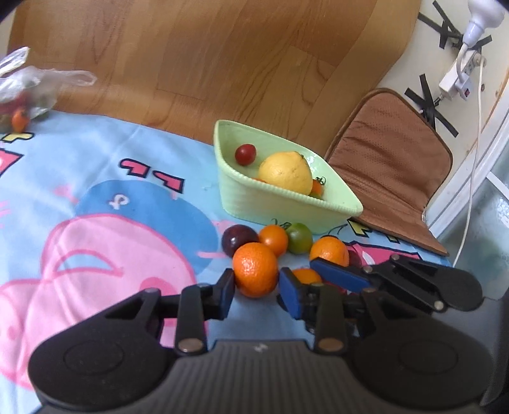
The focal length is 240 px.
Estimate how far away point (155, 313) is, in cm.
7.9
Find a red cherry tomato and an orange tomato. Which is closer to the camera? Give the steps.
Red cherry tomato: pixel (245, 154), depth ~ 30.4 cm
Orange tomato: pixel (272, 238), depth ~ 19.5 cm
Compare the depths: 19.5 < 30.4
Answer: orange tomato
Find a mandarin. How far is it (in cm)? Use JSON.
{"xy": [254, 270], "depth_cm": 14.5}
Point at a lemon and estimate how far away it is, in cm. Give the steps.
Pixel: (284, 172)
Opposite edges: (262, 162), (312, 176)
Apparent span = sqrt((312 - 262)**2 + (176 - 162)**2) = 52 px
Physical span ~ 5.9 cm
Distance = focal length * physical span / apparent span = 240 * 5.9 / 52 = 27.2 cm
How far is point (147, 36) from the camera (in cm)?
25.0
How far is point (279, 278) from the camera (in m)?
0.152
